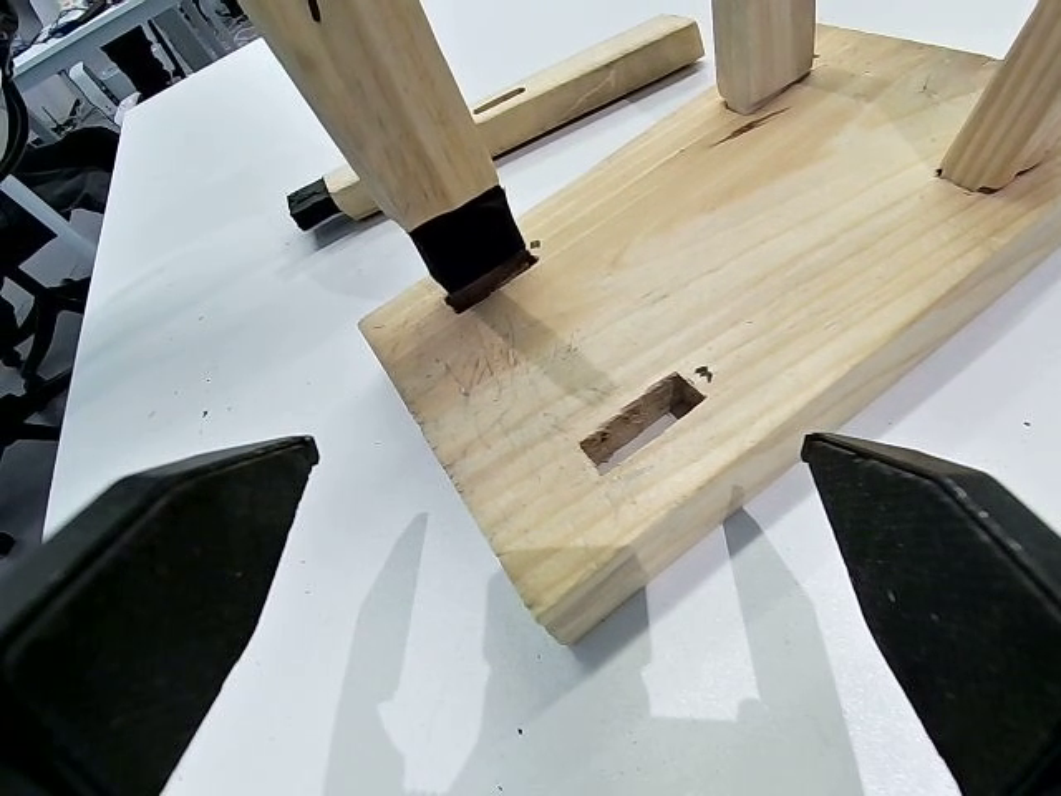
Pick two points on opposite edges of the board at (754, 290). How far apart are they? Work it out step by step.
True size: about 17.0 cm
Opposite edges: (458, 487), (935, 171)
Size in pixels = sqrt((935 - 458)^2 + (487 - 171)^2) = 572 px
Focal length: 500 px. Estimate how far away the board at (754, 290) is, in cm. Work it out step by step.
Depth = focal length * true size / size in pixels = 500 * 17.0 / 572 = 14.9 cm
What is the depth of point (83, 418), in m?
0.262
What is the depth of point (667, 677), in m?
0.123
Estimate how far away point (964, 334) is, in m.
0.147
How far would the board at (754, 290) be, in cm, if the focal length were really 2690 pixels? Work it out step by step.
Depth = focal length * true size / size in pixels = 2690 * 17.0 / 572 = 79.9 cm
